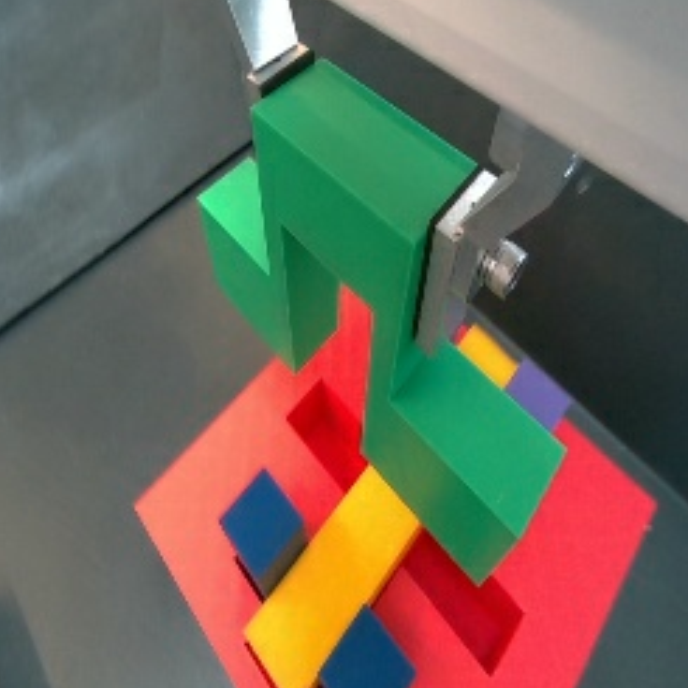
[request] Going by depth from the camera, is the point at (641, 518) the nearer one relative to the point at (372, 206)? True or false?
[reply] false
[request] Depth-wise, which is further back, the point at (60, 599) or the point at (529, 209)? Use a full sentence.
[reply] Comparing the point at (529, 209) and the point at (60, 599), the more distant object is the point at (60, 599).
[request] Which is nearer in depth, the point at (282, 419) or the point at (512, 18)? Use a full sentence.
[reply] Of the point at (282, 419) and the point at (512, 18), the shallower in depth is the point at (512, 18).
